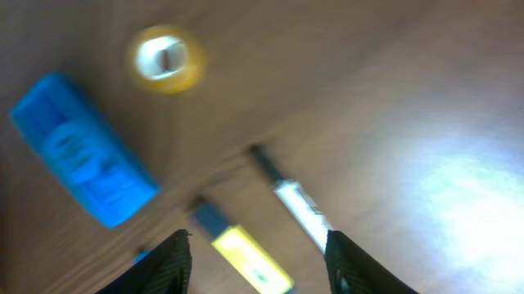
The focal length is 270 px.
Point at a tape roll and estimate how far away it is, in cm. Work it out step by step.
Pixel: (166, 62)
Edge pixels: (129, 51), (204, 66)
Size in the image = √((204 - 129)² + (66 - 51)²) = 76 px
Physical size ≈ 7.4 cm
Depth = focal length × physical size / size in the image = 270 × 7.4 / 76 = 26.3 cm
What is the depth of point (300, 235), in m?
0.246
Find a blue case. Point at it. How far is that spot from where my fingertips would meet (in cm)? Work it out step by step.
Where the fingertips would meet: pixel (259, 243), depth ≈ 9.5 cm
Blue case: pixel (66, 131), depth ≈ 23.2 cm
Forward = object depth - fingertip depth = 23.2 - 9.5 = 13.7 cm
Right of the fingertips ≈ -17.0 cm
Down from the fingertips ≈ -4.8 cm
Total distance = √(forward² + right² + down²) = √(13.7² + (-17.0)² + (-4.8)²) = 22.4 cm
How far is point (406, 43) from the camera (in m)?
0.222
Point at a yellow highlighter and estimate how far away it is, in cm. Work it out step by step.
Pixel: (233, 243)
Edge pixels: (229, 262), (252, 239)
Size in the image = √((252 - 229)² + (262 - 239)²) = 33 px
Physical size ≈ 2.9 cm
Depth = focal length × physical size / size in the image = 270 × 2.9 / 33 = 23.7 cm
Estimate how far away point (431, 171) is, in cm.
22.8
